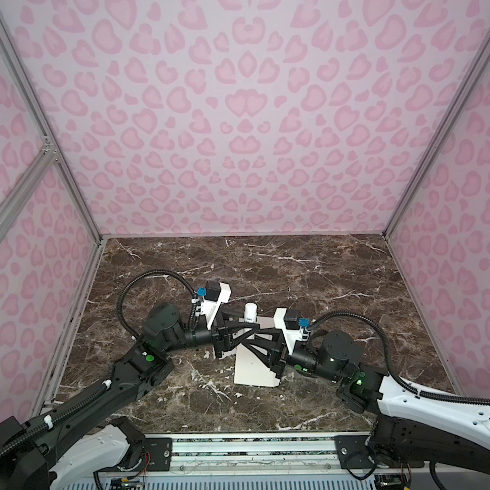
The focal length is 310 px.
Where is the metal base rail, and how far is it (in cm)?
(301, 452), 76.2 cm
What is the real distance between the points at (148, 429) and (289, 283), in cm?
62.7
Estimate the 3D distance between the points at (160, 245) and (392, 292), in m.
0.864
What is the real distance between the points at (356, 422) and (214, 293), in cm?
55.2
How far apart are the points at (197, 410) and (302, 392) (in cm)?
29.1
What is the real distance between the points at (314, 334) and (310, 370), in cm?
7.1
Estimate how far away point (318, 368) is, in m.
0.600
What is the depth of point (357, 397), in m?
0.565
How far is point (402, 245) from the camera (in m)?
1.197
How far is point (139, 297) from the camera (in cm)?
104.7
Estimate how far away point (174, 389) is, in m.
0.854
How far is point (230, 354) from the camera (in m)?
0.916
